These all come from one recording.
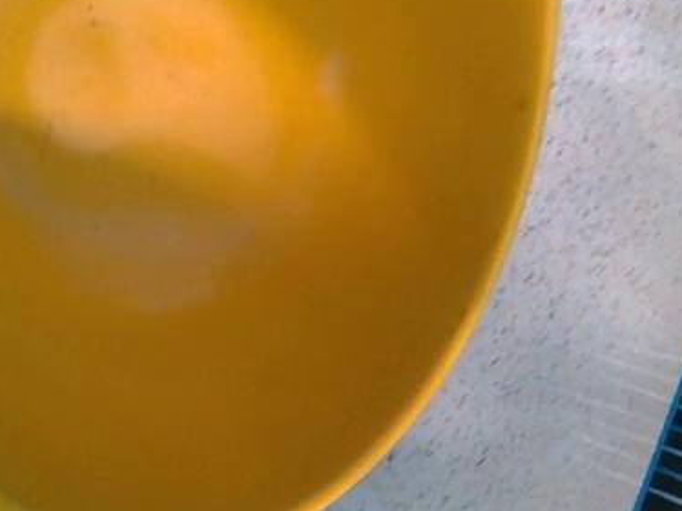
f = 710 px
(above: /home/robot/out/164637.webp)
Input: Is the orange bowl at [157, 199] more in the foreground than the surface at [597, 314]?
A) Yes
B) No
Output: A
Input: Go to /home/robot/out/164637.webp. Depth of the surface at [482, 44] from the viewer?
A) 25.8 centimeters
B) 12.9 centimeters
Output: B
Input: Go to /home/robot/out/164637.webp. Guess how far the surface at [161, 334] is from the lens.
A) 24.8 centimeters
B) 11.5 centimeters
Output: B
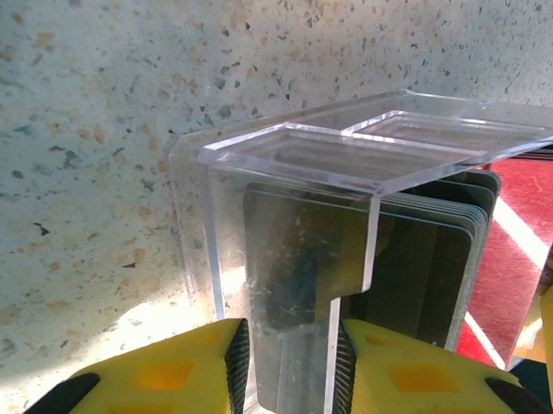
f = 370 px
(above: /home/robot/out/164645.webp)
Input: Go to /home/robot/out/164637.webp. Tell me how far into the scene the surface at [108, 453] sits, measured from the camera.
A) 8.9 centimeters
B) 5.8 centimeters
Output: A
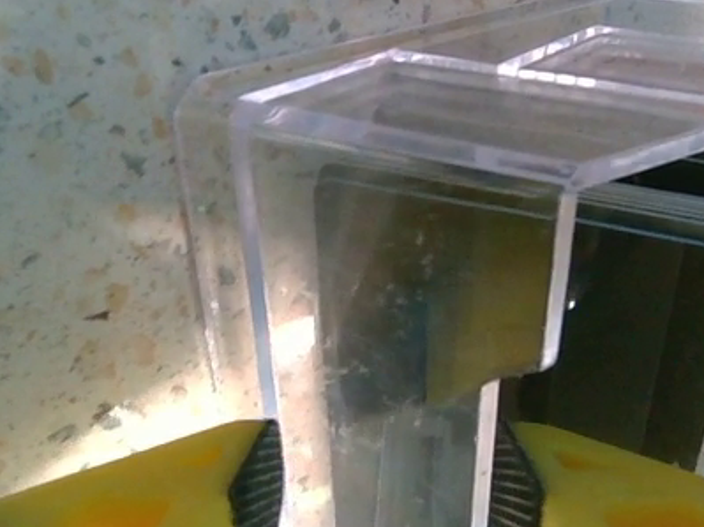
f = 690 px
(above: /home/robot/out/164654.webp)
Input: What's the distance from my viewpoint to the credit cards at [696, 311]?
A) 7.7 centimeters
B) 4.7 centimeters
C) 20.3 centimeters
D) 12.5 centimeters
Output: A
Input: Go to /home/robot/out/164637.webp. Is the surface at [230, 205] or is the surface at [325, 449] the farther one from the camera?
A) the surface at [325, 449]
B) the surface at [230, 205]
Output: B
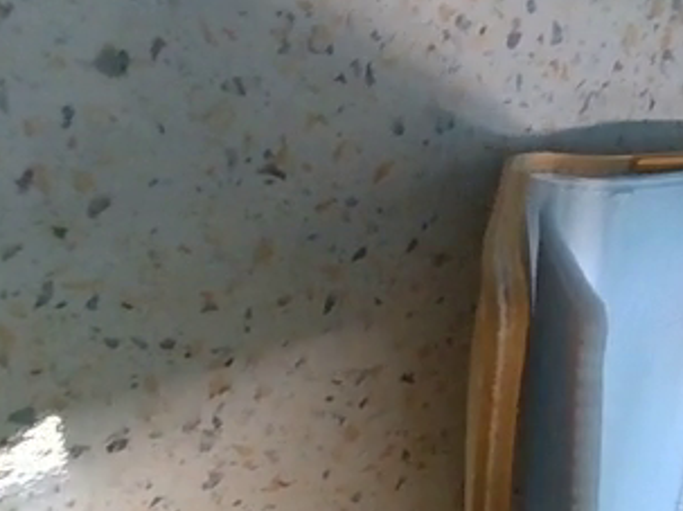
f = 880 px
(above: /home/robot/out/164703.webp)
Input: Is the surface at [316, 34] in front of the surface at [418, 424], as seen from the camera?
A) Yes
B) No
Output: A
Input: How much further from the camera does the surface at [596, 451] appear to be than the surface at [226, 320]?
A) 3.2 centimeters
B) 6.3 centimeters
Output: A
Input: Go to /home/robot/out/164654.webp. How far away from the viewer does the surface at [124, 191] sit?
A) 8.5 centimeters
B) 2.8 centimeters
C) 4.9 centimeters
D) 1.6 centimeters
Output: A
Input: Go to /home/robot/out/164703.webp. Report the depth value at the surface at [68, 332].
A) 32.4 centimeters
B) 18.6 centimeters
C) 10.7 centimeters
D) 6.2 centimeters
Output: C
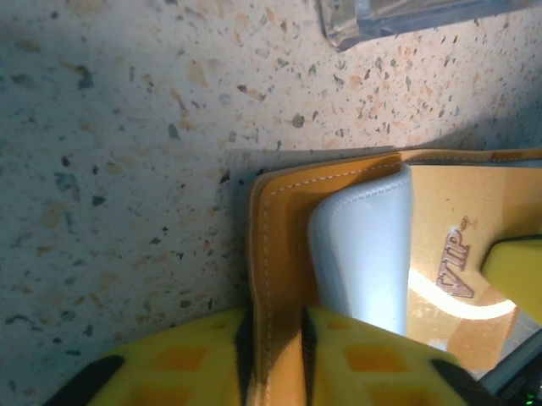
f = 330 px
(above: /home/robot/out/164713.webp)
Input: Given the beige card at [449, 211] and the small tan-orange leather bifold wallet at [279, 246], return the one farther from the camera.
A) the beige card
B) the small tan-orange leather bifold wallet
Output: A
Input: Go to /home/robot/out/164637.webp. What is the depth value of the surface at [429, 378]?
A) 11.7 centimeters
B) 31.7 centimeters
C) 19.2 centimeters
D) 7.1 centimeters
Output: A
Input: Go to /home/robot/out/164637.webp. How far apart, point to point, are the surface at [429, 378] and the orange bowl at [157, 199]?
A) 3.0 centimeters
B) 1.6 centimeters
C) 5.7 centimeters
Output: C
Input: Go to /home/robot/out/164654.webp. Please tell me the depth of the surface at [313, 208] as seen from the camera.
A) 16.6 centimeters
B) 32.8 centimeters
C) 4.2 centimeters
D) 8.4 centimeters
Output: D
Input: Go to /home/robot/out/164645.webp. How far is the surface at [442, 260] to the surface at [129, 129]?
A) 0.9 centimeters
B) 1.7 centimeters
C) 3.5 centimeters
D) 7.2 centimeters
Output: D
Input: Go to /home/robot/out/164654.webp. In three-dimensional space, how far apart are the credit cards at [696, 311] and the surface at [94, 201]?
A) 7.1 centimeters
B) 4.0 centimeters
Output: A
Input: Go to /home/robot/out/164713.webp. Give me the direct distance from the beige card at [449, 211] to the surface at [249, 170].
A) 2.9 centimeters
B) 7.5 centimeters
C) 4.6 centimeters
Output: B
